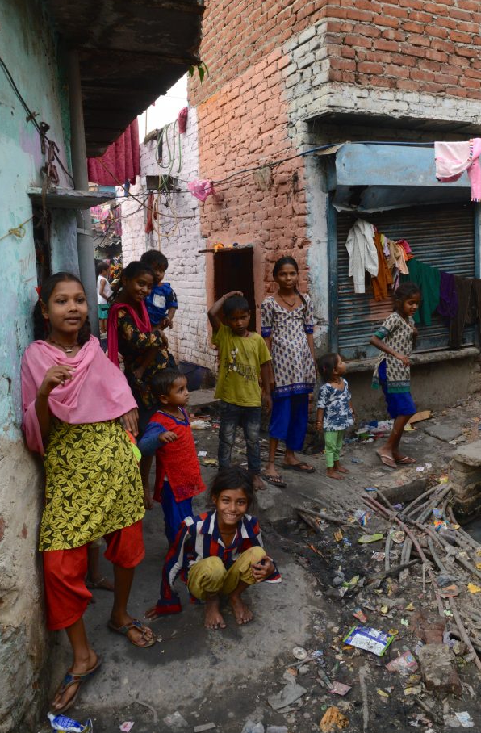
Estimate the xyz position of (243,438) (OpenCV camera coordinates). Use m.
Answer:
(0.03, 0.82, 6.61)

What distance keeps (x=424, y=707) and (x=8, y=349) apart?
7.95 feet

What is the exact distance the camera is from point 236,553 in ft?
10.4

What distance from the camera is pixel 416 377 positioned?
688 centimetres

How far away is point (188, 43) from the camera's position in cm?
366

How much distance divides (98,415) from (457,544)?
2.82m

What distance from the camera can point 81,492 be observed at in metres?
2.57

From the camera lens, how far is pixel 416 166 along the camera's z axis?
5.87m

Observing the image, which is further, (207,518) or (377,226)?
(377,226)

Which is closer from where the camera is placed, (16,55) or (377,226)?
(16,55)

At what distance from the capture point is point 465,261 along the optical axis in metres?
7.07

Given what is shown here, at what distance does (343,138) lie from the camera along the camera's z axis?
5.95 metres

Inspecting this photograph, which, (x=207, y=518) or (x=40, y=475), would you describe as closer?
(x=40, y=475)

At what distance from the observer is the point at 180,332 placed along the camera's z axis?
31.3 feet

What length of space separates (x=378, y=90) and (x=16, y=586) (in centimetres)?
546

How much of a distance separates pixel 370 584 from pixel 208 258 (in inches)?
217

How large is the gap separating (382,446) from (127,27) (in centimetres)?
425

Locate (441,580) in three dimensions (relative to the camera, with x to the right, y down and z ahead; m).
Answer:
(1.26, 1.34, 3.63)

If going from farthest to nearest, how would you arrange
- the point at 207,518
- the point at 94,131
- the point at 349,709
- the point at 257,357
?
the point at 94,131, the point at 257,357, the point at 207,518, the point at 349,709

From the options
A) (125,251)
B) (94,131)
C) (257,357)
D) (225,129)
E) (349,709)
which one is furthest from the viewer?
(125,251)

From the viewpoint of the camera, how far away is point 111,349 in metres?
3.74

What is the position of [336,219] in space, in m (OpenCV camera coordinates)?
(0.99, -1.51, 6.02)

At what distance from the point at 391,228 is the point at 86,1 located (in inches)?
163
